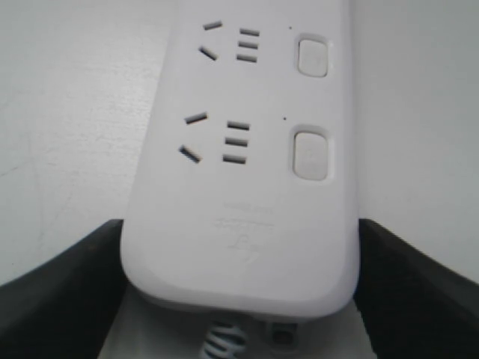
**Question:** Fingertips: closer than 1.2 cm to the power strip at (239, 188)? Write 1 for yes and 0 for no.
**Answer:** 0

